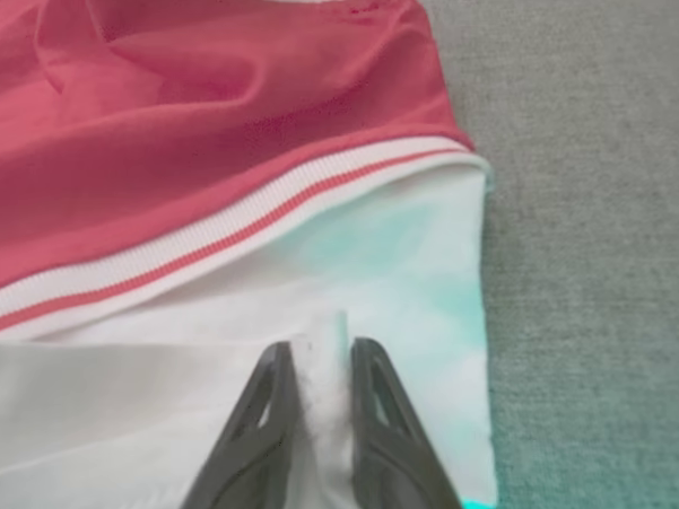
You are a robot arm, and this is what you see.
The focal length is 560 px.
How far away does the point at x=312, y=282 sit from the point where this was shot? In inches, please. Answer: 4.5
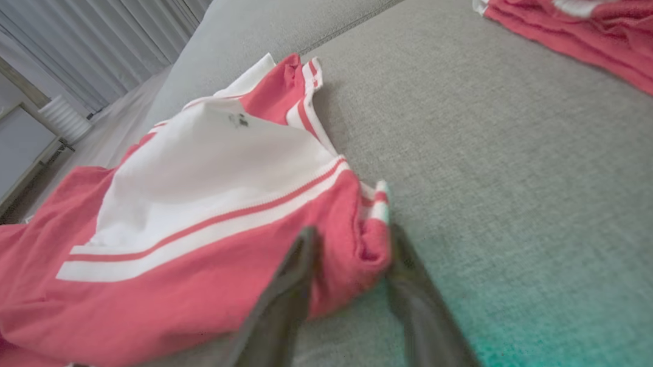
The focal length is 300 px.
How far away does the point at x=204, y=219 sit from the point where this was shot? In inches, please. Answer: 5.2
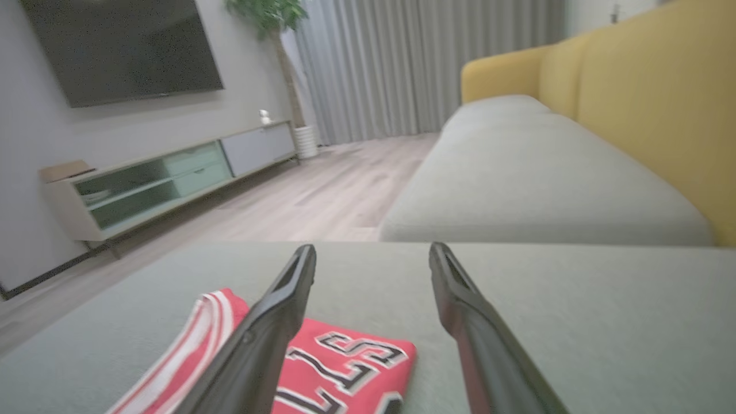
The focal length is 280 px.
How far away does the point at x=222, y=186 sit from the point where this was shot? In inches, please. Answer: 88.7
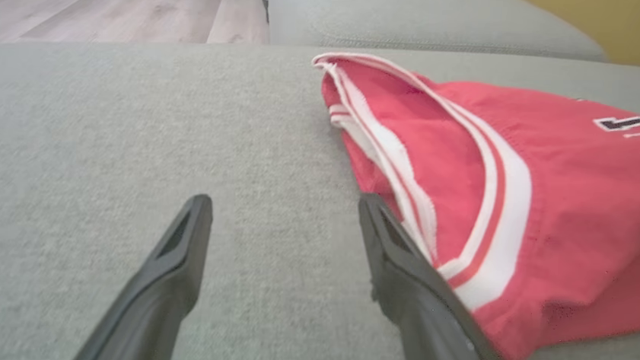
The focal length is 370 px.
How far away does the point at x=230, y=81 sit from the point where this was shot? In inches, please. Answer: 11.6
